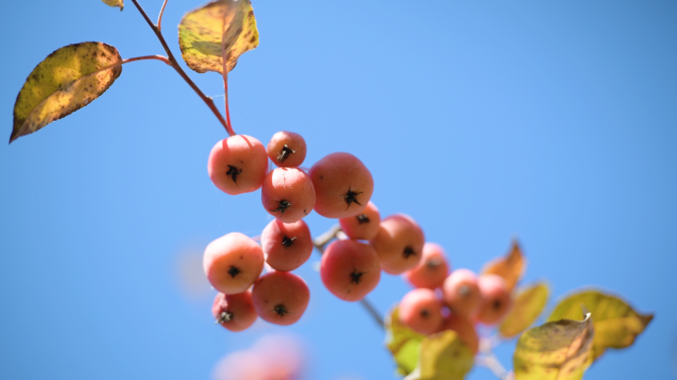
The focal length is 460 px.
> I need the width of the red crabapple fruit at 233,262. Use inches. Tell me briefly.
I'd put it at 0.7 inches.
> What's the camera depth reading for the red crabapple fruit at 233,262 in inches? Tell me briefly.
Close to 5.4 inches.
